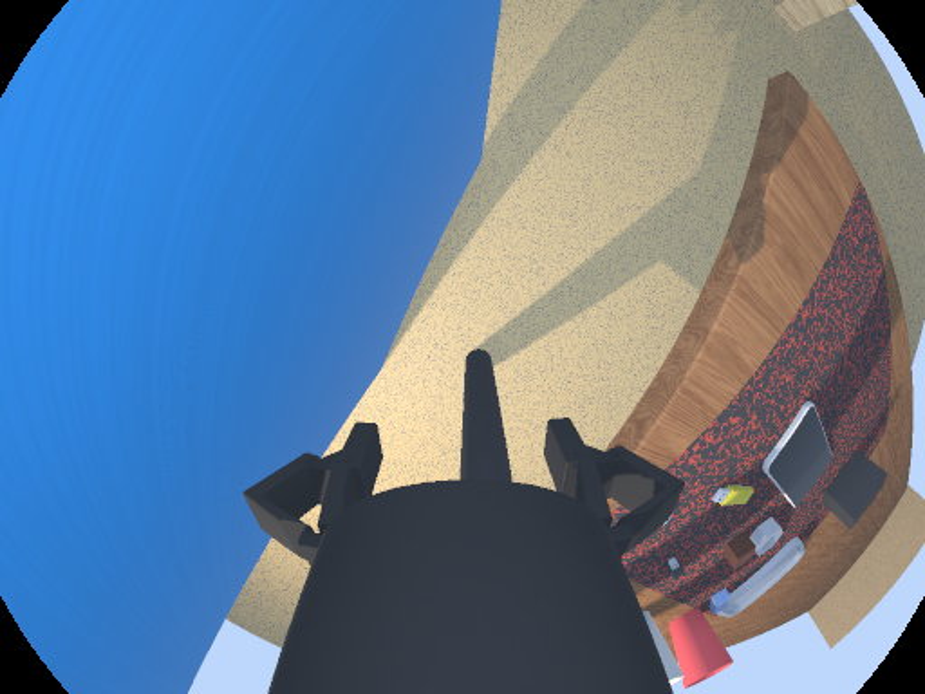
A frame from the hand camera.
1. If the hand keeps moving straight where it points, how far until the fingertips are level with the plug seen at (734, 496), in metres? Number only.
0.007
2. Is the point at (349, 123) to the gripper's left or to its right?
left
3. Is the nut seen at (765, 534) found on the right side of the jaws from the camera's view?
Yes
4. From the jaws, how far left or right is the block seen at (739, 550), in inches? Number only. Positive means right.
10.9
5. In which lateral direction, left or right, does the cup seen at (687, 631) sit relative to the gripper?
right
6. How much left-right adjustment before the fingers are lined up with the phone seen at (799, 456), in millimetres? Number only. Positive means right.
310
